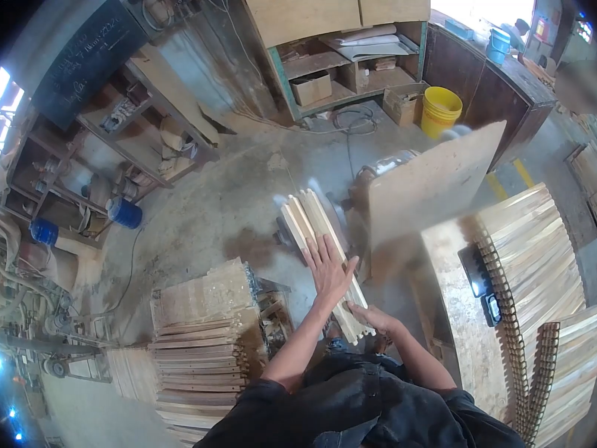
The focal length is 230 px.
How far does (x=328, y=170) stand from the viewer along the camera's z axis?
1781 millimetres

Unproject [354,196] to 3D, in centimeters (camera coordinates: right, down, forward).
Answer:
(18.5, -9.3, 74.4)

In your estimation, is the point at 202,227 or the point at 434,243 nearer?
the point at 434,243

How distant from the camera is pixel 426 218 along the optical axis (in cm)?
82.4

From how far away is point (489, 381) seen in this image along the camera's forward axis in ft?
1.350

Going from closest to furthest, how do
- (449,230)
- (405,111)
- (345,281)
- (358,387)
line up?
1. (358,387)
2. (345,281)
3. (449,230)
4. (405,111)

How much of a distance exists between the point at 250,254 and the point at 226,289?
32.75 inches

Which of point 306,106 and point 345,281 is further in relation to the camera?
point 306,106

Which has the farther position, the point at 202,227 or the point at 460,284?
the point at 202,227

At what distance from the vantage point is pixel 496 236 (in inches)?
19.67

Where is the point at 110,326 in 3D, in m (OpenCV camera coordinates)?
(-2.374, 1.223, 1.917)

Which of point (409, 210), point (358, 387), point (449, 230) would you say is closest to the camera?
point (358, 387)

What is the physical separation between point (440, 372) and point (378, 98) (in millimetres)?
2294

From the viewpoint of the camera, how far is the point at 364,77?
1.668m

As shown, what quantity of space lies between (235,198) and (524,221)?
6.282 feet

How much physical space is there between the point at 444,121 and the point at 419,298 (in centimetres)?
142.5

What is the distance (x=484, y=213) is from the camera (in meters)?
0.517

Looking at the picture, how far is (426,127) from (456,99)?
39.5cm

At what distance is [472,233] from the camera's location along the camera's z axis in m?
0.579

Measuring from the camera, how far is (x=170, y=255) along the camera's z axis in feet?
6.243

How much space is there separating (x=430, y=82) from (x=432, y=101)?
1.238 ft

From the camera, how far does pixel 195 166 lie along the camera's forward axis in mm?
2140

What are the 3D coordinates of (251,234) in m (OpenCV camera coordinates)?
(-0.356, 0.077, 1.722)
